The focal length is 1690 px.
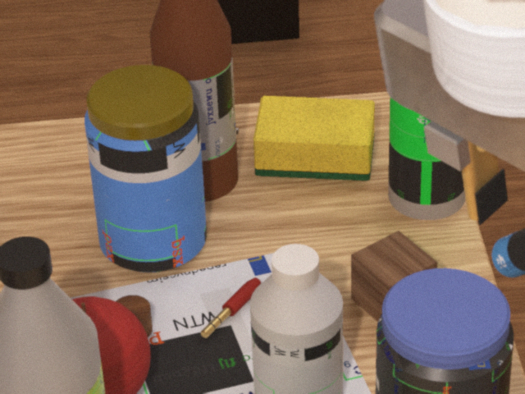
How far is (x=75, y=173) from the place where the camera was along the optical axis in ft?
4.42

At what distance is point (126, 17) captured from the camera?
3006 mm

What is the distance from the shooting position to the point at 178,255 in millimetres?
1242

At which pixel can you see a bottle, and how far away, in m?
(297, 327), 1.072 m

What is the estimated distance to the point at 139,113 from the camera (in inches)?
46.21

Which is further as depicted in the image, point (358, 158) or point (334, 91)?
point (334, 91)

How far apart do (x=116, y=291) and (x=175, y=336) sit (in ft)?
0.22

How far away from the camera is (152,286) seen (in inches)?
48.83

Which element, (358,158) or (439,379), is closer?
(439,379)

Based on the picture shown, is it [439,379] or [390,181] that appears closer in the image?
[439,379]

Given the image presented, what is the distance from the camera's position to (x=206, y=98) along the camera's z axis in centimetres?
125.4

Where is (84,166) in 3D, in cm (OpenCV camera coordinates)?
(-14.2, -2.5, 135.4)

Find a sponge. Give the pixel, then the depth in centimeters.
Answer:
(314, 138), 131.1 centimeters

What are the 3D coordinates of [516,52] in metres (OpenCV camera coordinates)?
(0.088, -0.050, 0.584)

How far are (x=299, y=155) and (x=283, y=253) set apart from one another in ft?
0.82

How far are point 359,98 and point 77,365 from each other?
0.52 meters

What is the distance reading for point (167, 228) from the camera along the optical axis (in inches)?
48.10

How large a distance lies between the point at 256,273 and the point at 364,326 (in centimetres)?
9.6

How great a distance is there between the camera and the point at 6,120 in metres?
2.78
